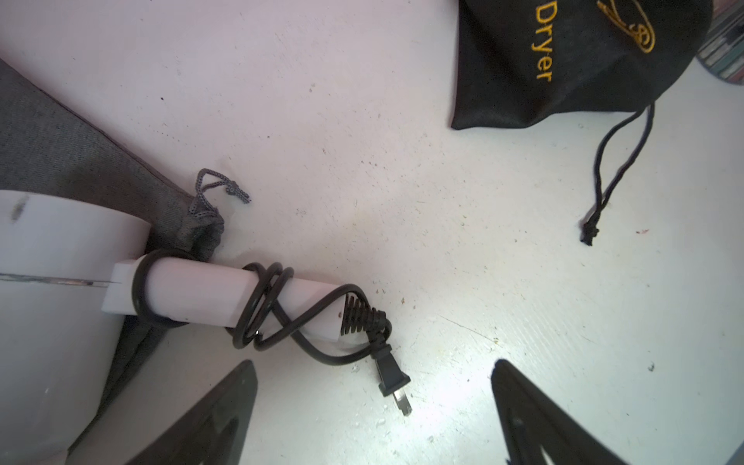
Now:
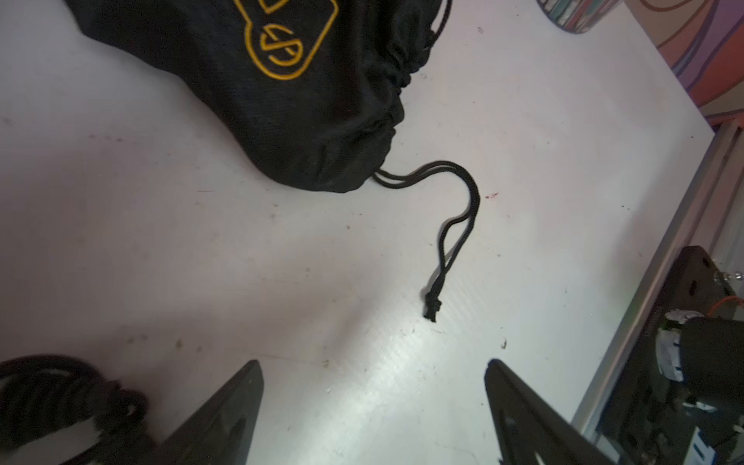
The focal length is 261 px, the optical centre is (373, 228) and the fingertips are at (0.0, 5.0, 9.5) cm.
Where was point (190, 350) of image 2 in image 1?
[409, 306]
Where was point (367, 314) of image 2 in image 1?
[528, 310]
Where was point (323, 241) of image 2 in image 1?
[497, 248]
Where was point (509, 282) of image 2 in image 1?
[658, 311]
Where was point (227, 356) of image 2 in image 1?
[430, 317]
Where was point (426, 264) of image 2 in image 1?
[579, 280]
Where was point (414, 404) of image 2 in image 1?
[564, 394]
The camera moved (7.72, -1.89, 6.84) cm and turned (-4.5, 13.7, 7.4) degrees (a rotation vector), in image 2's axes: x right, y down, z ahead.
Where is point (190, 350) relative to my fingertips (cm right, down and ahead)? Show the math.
Match in image 1: (409, 306)
Lens distortion: small
Corrected for the turn = (409, 306) rotated by (4.5, -13.7, -7.4) degrees = (355, 282)
Disparity in x = 355 - 190 = 165 px
Pixels from centre = 355 - 373 = -18 px
Depth = (focal length × move right - pixels from centre × move ahead) / disparity = (261 × 7.72 - (-18) × 6.84) / 165 = (2014.92 - (-123.12)) / 165 = 2138.04 / 165 = 13.0 cm
Right of the camera ≈ -9.2 cm
Down from the camera ≈ 5.7 cm
Offset = (right, down, depth) - fingertips = (-9.2, 5.7, 13.0) - (0.0, 5.0, 9.5) = (-9.2, 0.7, 3.5) cm
Is that point where the fingertips would close? no
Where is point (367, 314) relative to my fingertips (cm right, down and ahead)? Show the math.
Match in image 1: (528, 310)
Lens distortion: small
Corrected for the turn = (528, 310) rotated by (4.5, -13.7, -7.4) degrees = (458, 266)
Disparity in x = 458 - 367 = 91 px
Pixels from centre = 458 - 373 = 85 px
Depth = (focal length × move right - pixels from centre × move ahead) / disparity = (261 × 7.72 - 85 × 6.84) / 91 = (2014.92 - 581.4) / 91 = 1433.52 / 91 = 15.8 cm
Right of the camera ≈ -0.4 cm
Down from the camera ≈ 4.9 cm
Offset = (right, down, depth) - fingertips = (-0.4, 4.9, 15.8) - (0.0, 5.0, 9.5) = (-0.4, -0.1, 6.3) cm
Is that point where the fingertips would close? no
